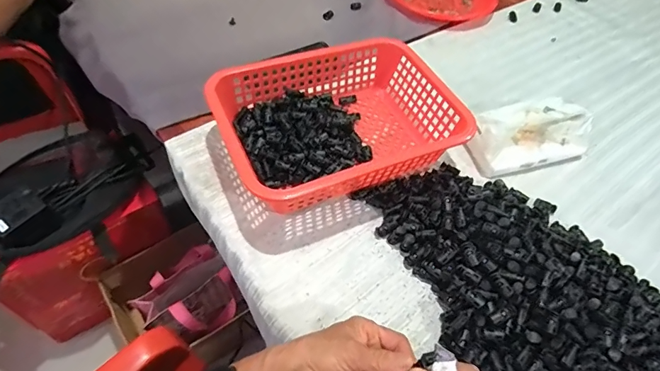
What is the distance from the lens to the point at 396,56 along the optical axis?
0.595 metres

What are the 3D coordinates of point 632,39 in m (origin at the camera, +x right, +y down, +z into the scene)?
(0.592, -0.287, 0.803)

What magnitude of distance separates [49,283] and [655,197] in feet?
3.110

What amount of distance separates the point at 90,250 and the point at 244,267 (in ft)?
1.361

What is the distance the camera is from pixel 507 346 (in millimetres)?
396

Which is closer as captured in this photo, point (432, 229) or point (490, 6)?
point (432, 229)

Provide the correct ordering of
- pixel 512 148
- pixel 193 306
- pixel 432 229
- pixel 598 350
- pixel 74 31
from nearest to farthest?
pixel 598 350
pixel 432 229
pixel 512 148
pixel 74 31
pixel 193 306

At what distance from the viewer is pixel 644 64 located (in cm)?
75.1

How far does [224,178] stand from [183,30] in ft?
0.930

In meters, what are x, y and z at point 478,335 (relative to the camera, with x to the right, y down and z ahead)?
(0.147, 0.149, 0.406)

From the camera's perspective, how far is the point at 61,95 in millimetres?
762

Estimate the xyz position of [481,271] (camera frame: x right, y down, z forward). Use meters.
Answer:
(0.162, 0.092, 0.437)

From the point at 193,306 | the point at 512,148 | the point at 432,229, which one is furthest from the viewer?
the point at 193,306

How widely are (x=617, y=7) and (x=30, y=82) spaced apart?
1170 millimetres

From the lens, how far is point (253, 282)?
0.446 meters

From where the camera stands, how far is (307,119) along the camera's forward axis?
550 mm

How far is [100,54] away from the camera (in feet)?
2.090

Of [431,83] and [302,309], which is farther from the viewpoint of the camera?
[431,83]

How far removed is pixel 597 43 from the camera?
779 mm

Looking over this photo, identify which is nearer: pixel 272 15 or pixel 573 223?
pixel 573 223

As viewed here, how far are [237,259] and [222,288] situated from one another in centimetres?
36.9

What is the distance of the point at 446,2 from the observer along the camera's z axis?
2.636 feet

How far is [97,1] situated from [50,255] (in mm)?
418
